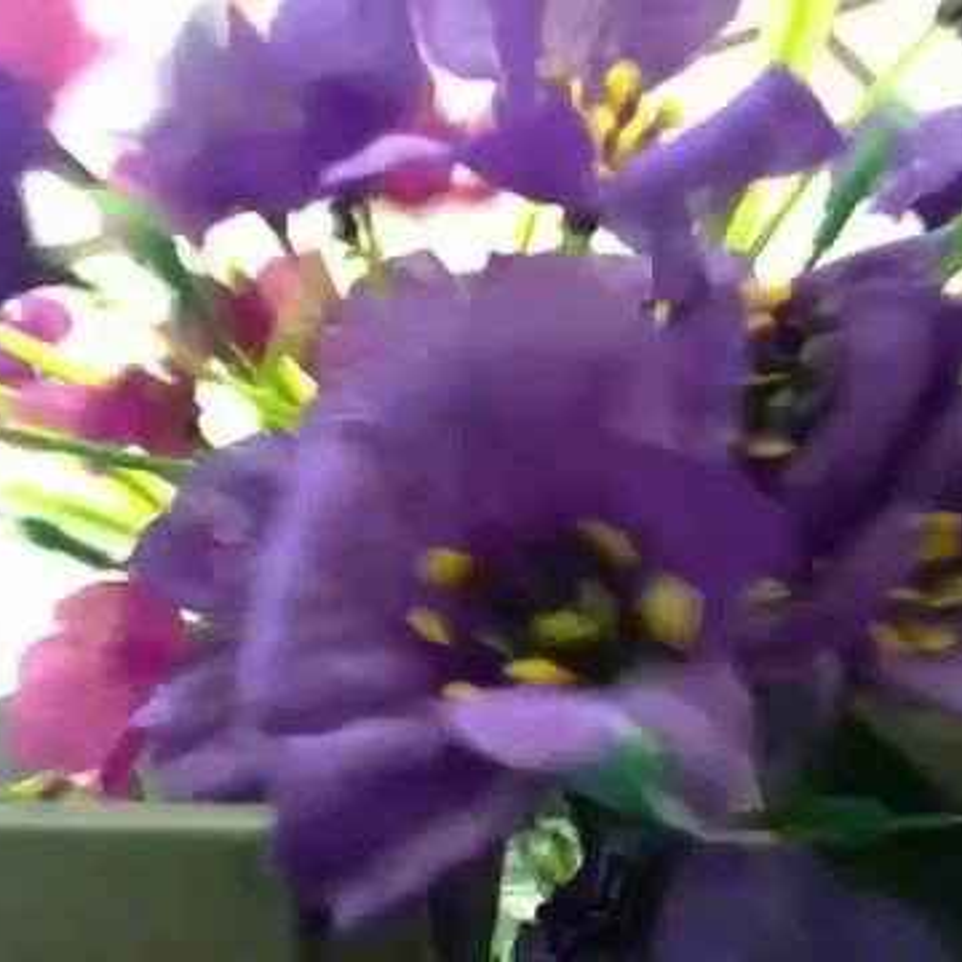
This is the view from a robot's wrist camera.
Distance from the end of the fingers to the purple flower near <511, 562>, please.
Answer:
~42 millimeters
